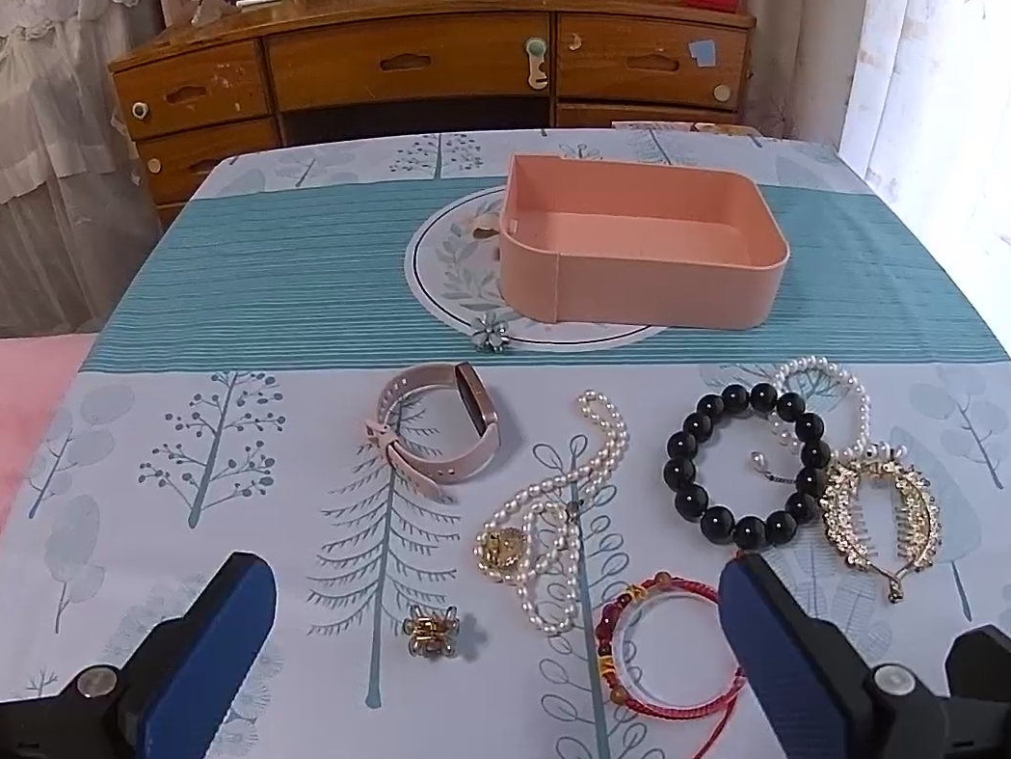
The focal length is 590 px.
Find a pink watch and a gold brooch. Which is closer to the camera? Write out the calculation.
Pink watch: at (425, 472), depth ~ 26.8 cm
Gold brooch: at (917, 520), depth ~ 23.8 cm
Compare the depths: 23.8 < 26.8
Closer: gold brooch
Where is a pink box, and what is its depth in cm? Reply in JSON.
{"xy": [719, 241], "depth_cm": 41.1}
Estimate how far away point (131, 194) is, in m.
1.065
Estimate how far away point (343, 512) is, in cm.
26.5
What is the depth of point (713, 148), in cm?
53.8
